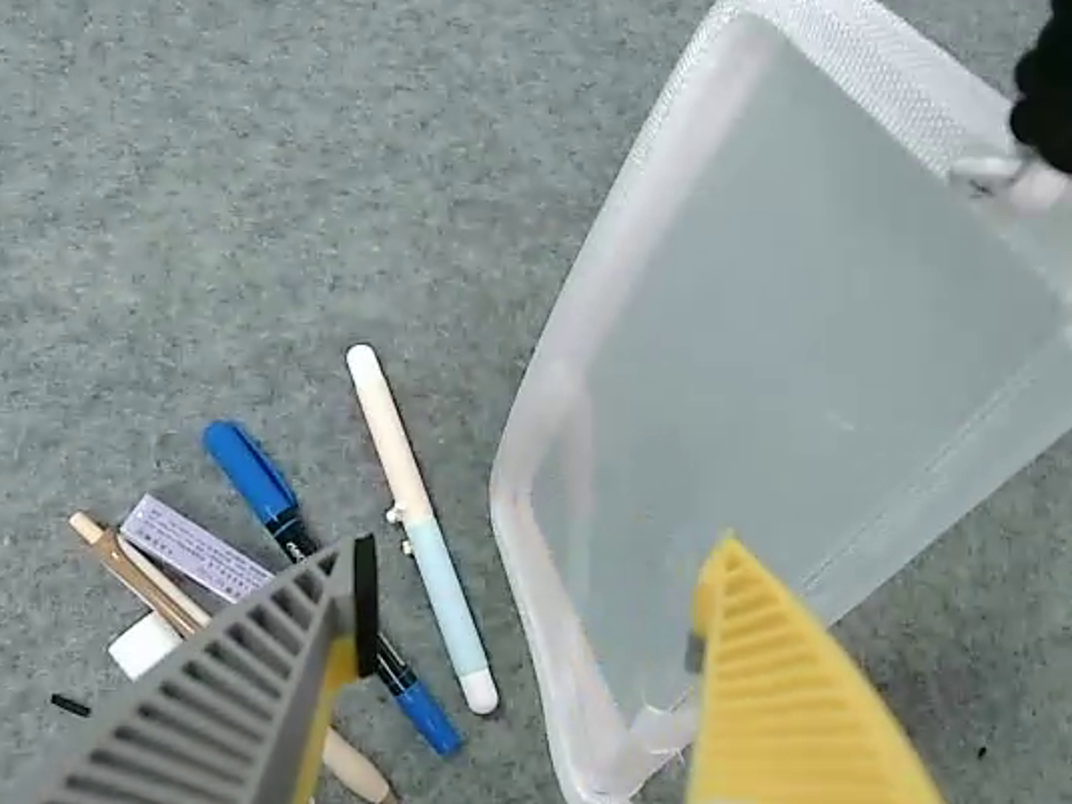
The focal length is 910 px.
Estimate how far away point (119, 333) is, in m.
0.33
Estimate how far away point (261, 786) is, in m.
0.09
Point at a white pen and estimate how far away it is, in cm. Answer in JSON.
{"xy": [411, 508], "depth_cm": 33.2}
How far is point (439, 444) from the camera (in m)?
0.35
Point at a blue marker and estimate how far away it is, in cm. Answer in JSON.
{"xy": [239, 456], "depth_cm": 32.1}
